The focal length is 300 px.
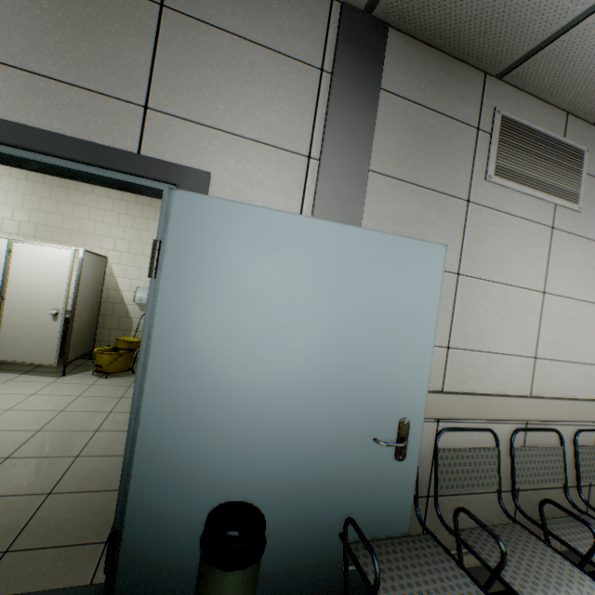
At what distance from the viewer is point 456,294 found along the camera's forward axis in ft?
6.42

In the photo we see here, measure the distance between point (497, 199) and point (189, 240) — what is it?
6.67 ft

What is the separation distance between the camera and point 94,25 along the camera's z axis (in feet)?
4.31

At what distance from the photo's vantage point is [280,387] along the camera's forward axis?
4.78 ft

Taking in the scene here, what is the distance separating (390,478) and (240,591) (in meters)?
0.86

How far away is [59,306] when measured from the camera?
14.4ft

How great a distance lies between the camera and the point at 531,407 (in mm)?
2133

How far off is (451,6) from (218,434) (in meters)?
2.50

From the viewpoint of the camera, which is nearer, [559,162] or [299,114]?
[299,114]

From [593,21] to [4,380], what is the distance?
6.62m

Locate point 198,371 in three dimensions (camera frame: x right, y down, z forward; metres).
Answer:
(-0.46, 0.34, 1.37)

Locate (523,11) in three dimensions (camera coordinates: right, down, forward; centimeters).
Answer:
(118, -149, 155)

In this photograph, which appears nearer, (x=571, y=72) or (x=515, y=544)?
(x=515, y=544)

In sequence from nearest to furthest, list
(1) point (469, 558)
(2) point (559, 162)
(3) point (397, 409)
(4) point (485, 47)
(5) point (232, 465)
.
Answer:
(5) point (232, 465) < (3) point (397, 409) < (4) point (485, 47) < (1) point (469, 558) < (2) point (559, 162)

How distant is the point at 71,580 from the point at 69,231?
5.66 m

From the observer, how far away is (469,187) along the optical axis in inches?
77.4

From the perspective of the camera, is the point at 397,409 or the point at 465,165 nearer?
the point at 397,409

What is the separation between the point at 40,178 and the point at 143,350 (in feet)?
19.8

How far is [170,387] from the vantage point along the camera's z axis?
1.35m

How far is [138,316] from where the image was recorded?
19.3 ft

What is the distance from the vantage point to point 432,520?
1952 mm

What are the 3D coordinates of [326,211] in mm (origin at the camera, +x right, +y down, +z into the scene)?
(161, -473, 1636)

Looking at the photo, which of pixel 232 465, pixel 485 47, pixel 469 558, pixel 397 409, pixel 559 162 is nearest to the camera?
pixel 232 465
